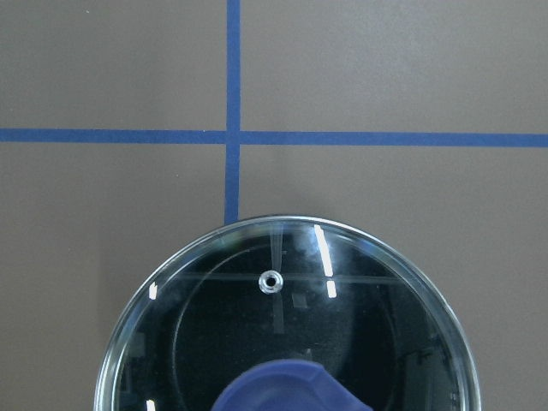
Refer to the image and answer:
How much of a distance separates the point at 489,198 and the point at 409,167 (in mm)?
61

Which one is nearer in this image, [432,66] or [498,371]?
[498,371]

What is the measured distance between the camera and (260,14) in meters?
0.302

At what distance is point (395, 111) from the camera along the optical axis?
29.3 centimetres

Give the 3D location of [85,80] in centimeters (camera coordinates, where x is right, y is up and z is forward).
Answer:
(-14.1, 9.4, 29.6)

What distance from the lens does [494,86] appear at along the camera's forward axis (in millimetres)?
295

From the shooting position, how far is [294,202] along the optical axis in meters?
0.285

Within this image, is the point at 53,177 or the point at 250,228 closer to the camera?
the point at 250,228

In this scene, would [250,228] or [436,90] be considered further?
[436,90]

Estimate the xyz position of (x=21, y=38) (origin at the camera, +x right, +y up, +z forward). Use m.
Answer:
(-0.192, 0.128, 0.300)

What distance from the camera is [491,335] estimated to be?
27.5 centimetres

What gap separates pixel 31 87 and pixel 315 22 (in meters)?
0.219

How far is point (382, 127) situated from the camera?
29.2 centimetres

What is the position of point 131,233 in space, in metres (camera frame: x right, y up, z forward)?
(-0.102, -0.019, 0.283)

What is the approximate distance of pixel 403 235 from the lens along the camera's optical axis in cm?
28.3

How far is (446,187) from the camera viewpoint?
287 millimetres

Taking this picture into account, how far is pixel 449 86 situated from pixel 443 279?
142 mm

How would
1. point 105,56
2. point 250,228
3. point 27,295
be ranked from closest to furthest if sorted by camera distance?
1. point 250,228
2. point 27,295
3. point 105,56

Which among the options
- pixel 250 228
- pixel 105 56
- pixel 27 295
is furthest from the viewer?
pixel 105 56

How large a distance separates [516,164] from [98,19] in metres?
0.331

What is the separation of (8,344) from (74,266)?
0.070 metres

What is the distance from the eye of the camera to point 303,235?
0.836 ft

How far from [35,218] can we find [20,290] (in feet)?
0.169
